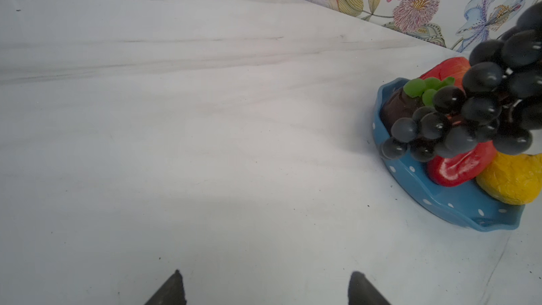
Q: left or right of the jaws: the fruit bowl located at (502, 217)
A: Right
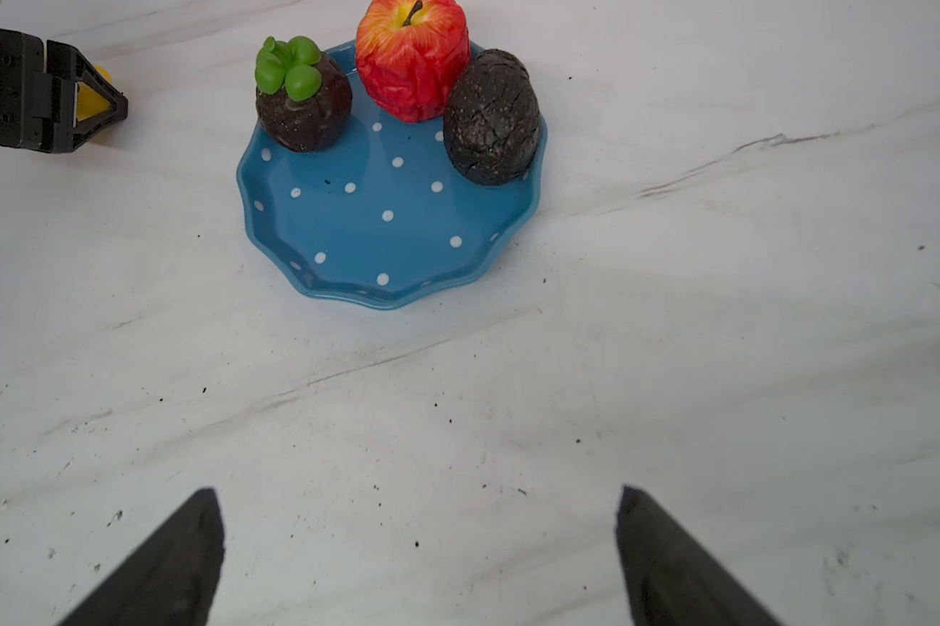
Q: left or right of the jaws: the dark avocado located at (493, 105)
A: Right
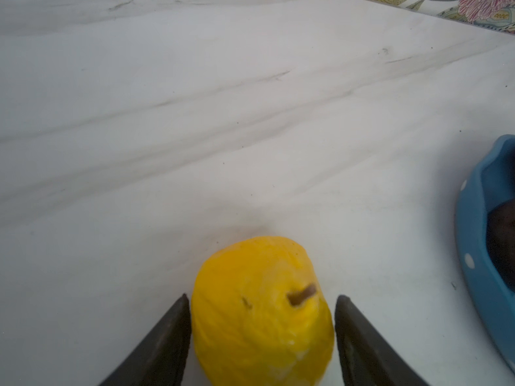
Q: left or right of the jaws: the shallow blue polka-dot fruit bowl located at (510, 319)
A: Right
